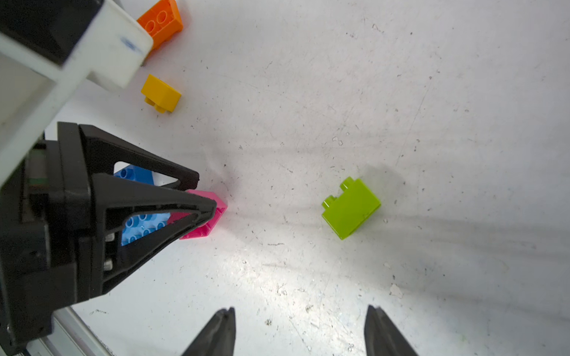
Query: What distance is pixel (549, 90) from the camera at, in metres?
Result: 0.138 m
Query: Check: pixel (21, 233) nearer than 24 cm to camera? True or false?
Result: true
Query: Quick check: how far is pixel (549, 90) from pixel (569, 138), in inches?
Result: 1.1 in
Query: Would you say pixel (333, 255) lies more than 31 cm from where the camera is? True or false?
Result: false
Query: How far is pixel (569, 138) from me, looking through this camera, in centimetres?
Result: 13.2 cm
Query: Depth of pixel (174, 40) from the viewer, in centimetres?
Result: 26.4 cm
